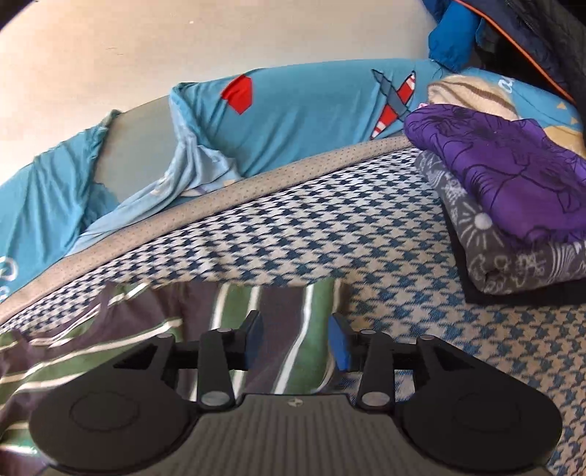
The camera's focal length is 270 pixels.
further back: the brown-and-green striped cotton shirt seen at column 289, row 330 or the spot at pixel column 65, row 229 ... The spot at pixel column 65, row 229
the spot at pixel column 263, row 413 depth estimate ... 53 millimeters
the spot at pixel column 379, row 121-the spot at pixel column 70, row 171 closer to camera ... The spot at pixel column 70, row 171
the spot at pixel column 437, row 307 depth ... 215 millimeters
